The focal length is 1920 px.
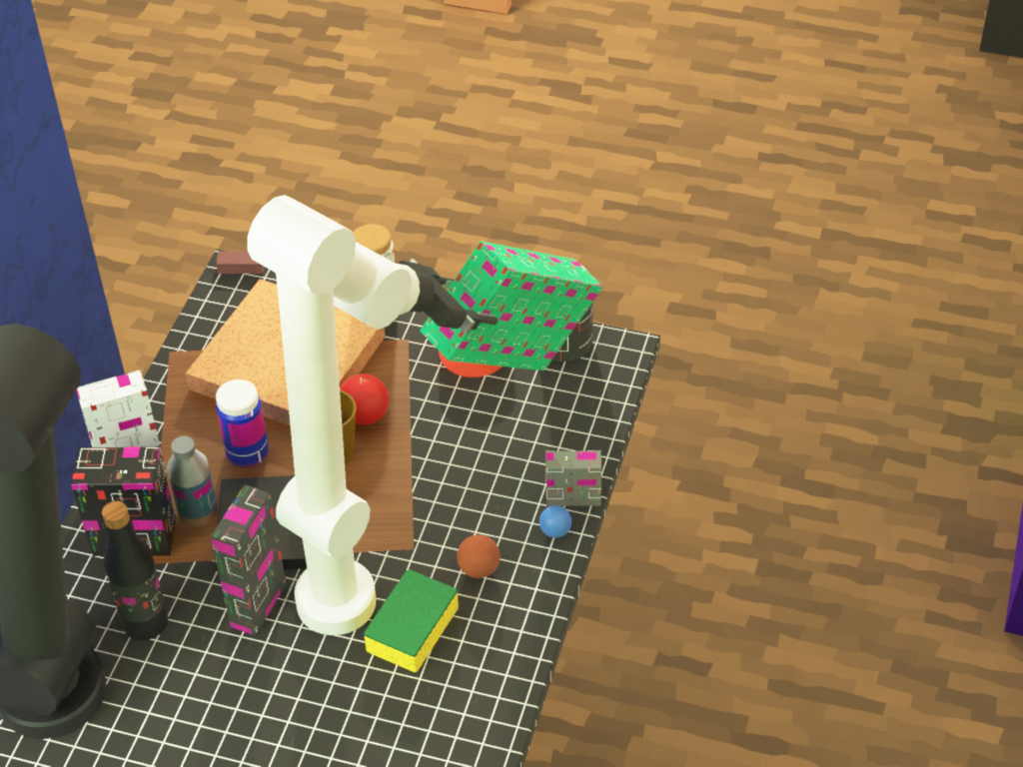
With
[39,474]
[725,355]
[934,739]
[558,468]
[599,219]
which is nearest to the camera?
[39,474]

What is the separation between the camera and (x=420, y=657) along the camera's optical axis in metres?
2.420

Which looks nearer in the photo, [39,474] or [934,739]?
[39,474]

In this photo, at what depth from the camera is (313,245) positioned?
6.564 feet

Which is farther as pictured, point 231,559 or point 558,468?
point 558,468

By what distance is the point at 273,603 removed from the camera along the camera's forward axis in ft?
8.200

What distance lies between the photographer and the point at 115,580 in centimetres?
238.0

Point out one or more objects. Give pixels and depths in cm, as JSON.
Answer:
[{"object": "ball", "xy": [479, 556], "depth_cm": 248.7}]

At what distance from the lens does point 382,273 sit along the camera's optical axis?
221.0 cm

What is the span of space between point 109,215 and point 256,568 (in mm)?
1711

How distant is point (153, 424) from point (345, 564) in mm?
367

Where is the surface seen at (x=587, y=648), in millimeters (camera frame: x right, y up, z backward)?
(128, -443, -3203)

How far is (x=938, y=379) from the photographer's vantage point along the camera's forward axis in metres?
3.593

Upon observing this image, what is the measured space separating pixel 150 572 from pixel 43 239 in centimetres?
71.2

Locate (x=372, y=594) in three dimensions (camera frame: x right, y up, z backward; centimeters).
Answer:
(-18.0, -27.2, -247.2)

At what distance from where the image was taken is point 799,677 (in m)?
3.157

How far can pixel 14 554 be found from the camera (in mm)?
2117

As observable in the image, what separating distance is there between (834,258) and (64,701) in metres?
1.982
